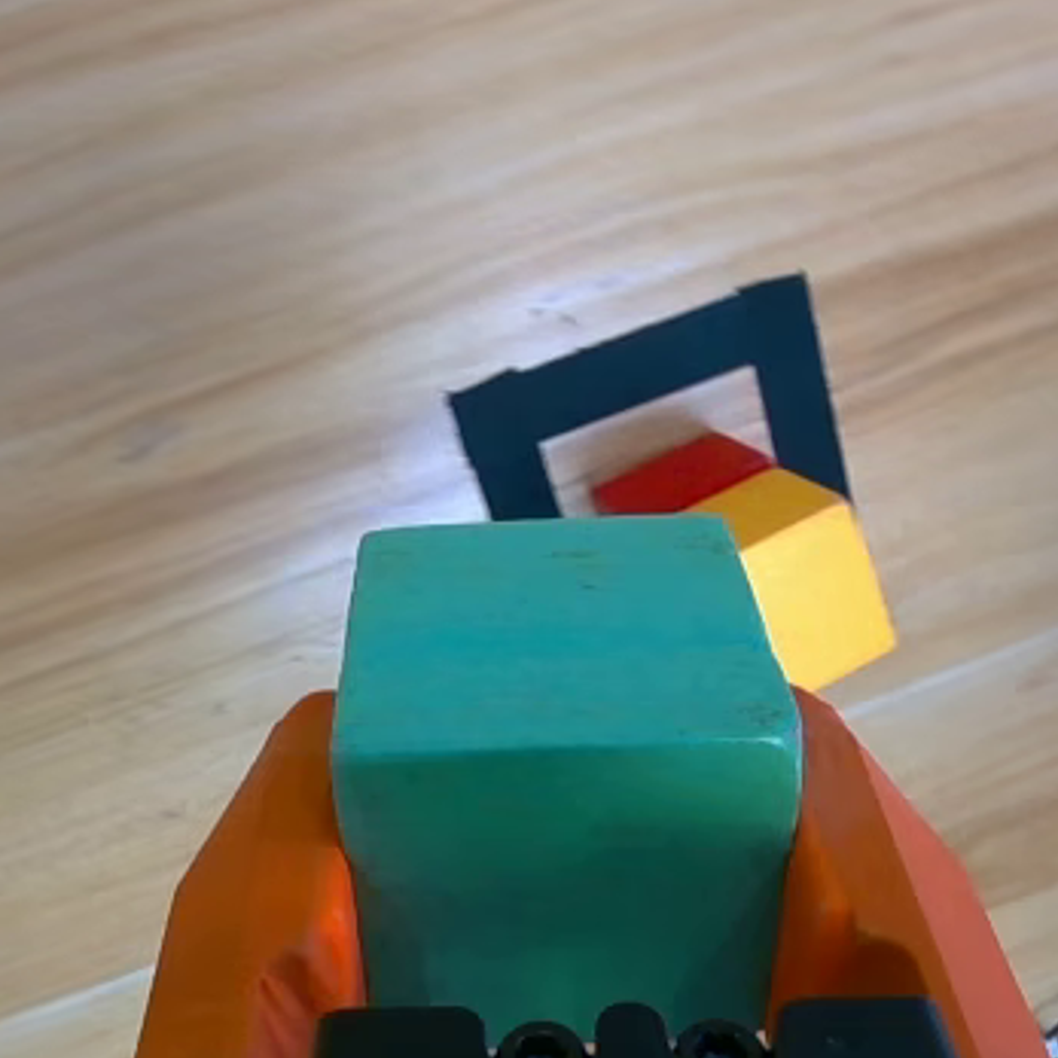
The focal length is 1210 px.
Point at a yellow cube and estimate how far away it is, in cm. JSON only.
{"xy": [815, 577], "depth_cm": 26.3}
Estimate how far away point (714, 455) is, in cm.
31.5
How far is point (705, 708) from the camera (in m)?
0.108
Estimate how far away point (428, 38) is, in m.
0.289
